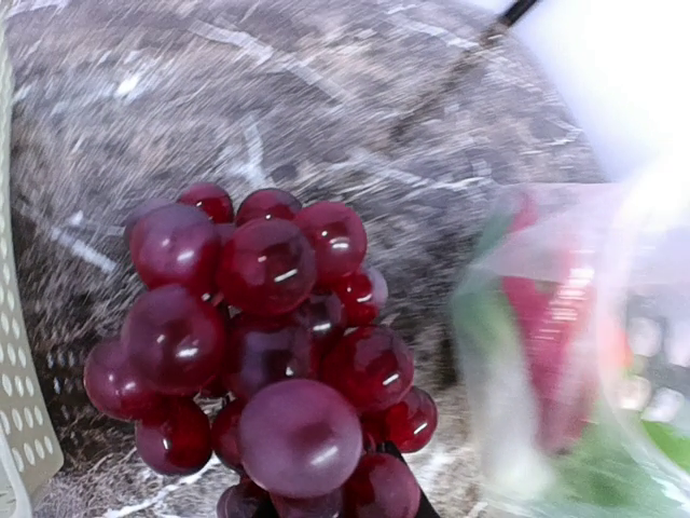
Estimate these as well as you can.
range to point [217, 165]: 23.6 centimetres
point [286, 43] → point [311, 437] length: 34.3 centimetres
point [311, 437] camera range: 5.3 centimetres
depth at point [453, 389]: 25.6 centimetres
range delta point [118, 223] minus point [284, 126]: -7.4 centimetres
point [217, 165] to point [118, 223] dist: 7.7 centimetres
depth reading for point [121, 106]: 21.9 centimetres
